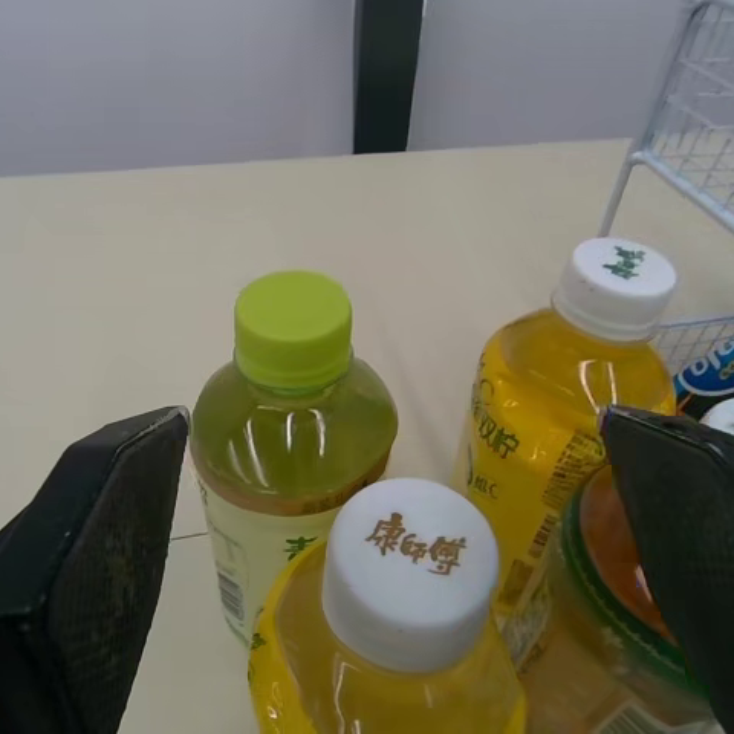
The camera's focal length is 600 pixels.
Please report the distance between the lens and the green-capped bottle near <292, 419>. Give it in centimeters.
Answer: 15.6
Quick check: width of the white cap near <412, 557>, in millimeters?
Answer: 28
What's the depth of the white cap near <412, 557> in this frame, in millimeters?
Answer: 100
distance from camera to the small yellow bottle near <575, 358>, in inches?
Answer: 6.9
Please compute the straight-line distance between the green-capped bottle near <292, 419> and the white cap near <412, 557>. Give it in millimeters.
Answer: 64
